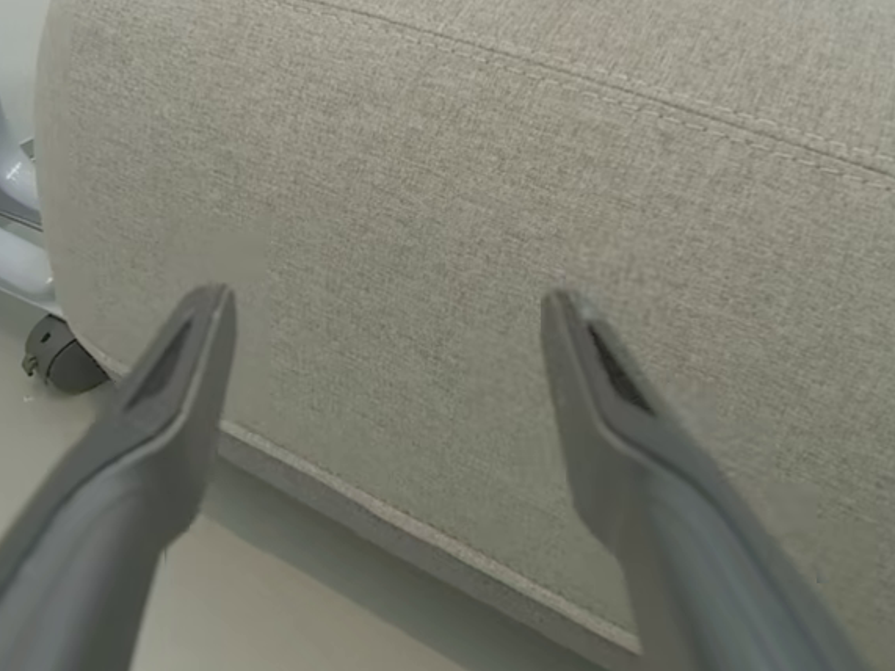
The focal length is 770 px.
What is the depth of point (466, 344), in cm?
27.8
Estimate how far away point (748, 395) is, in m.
0.24
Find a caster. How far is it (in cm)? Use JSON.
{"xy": [47, 367], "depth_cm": 52.2}
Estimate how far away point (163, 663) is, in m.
0.40
